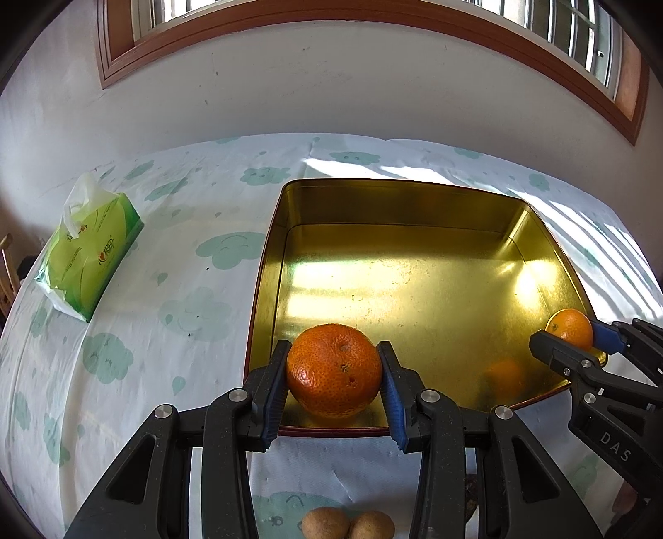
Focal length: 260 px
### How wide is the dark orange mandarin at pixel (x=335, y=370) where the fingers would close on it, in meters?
0.038 meters

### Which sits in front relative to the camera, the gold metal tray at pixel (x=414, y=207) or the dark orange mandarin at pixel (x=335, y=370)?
the dark orange mandarin

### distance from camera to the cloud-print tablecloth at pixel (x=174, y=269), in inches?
7.8 inches

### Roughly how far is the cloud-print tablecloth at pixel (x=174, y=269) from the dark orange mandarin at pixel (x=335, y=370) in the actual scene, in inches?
7.3 inches

